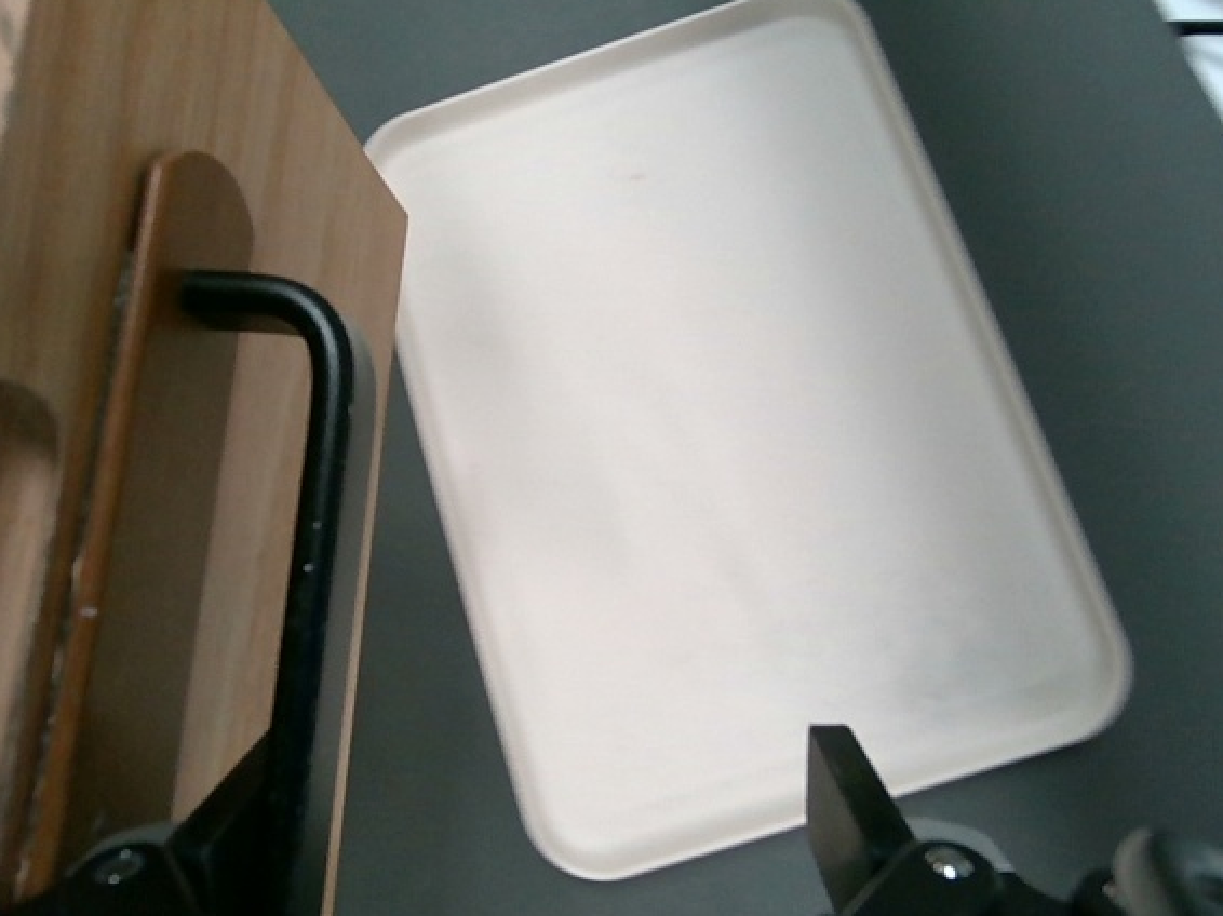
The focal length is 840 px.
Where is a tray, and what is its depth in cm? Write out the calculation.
Position in the image: (753, 502)
Edges: (444, 515), (999, 341)
Size in the image = √((999 - 444)² + (515 - 341)²) = 582 px
Real size ≈ 28.0 cm
Depth = focal length × real size / size in the image = 840 × 28.0 / 582 = 40.4 cm
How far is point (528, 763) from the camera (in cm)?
38.5
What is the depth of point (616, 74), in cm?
43.6
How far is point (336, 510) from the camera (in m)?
0.128
